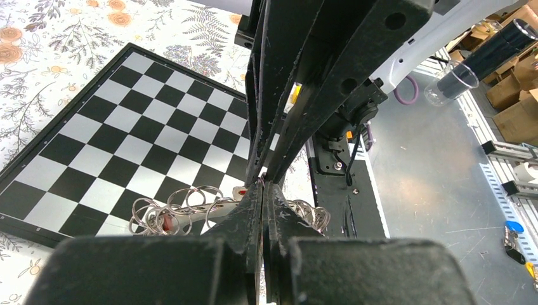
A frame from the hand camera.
Distance of the chessboard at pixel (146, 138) from the gripper fingertips? 29 centimetres
